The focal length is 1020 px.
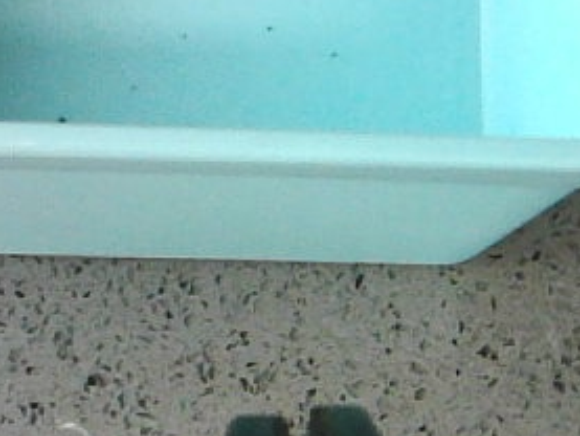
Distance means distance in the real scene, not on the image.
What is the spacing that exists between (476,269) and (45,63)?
10.8 centimetres

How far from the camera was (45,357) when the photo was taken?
8.77 inches

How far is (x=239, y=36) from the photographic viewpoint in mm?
238

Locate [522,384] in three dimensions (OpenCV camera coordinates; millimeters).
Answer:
(50, 36, 218)

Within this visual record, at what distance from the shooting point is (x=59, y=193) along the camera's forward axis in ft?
0.516

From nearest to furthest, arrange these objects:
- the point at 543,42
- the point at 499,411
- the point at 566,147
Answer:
the point at 566,147 < the point at 543,42 < the point at 499,411

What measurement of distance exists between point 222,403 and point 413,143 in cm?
10.8

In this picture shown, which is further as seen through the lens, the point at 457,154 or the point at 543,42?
the point at 543,42

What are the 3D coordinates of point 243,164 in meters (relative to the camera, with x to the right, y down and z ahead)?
(-0.006, -0.007, 0.130)

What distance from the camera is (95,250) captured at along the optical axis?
216mm

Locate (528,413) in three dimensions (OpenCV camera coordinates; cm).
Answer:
(5.1, 4.1, 21.6)

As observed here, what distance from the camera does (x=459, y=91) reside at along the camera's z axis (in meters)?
0.233

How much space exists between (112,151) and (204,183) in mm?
22

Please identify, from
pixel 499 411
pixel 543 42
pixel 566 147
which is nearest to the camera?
pixel 566 147

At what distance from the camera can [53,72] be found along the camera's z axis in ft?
0.778

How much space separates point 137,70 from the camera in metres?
0.237

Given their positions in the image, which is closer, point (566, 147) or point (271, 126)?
point (566, 147)

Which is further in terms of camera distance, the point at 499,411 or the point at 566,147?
the point at 499,411

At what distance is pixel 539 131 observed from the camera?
0.194 meters

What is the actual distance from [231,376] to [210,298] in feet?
0.057

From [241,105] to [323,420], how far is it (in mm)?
135

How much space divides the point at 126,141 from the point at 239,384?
103 mm

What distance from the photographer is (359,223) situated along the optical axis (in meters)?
0.175
